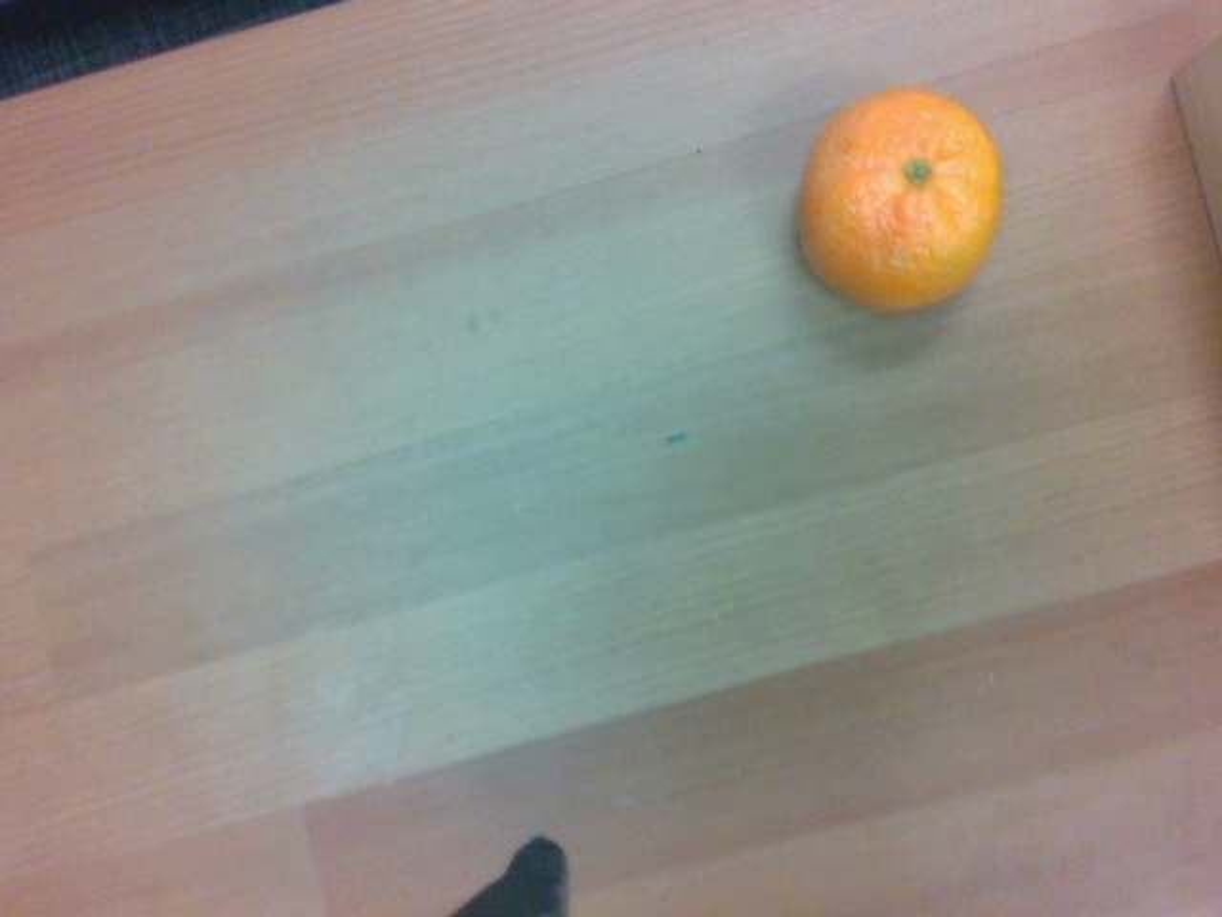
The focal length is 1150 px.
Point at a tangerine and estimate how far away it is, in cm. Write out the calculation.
Pixel: (900, 201)
Edge pixels: (871, 308), (933, 91)
Size in the image = √((933 - 871)² + (308 - 91)²) = 226 px
Physical size ≈ 5.5 cm
Depth = focal length · physical size / size in the image = 1150 · 5.5 / 226 = 28.0 cm
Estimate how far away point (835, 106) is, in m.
0.330
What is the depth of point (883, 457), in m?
0.326
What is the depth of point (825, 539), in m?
0.326
